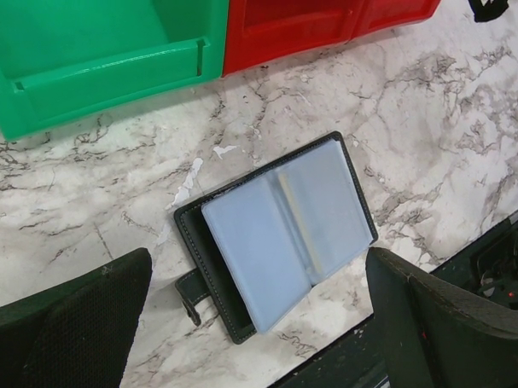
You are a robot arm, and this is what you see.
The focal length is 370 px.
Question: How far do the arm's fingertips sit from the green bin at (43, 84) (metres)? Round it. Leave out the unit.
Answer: 0.12

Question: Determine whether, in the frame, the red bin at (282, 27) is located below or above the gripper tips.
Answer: above

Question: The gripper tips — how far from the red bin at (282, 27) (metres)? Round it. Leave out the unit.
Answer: 0.16

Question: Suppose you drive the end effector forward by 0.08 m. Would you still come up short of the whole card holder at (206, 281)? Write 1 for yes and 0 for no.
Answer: 0

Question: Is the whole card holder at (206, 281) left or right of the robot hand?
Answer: left

